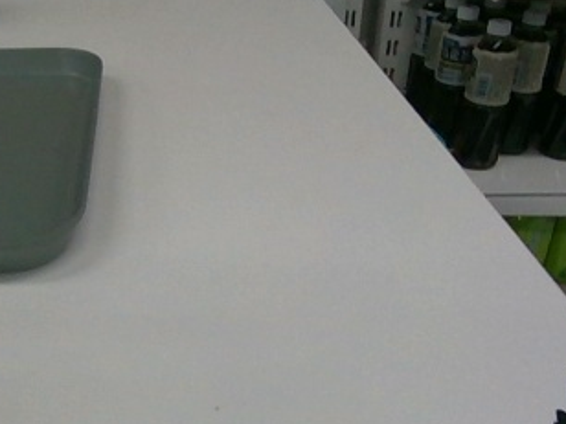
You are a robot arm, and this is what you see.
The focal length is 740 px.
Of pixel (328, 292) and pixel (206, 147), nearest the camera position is pixel (328, 292).
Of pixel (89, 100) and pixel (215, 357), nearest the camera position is pixel (215, 357).
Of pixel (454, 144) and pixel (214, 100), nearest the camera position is pixel (214, 100).
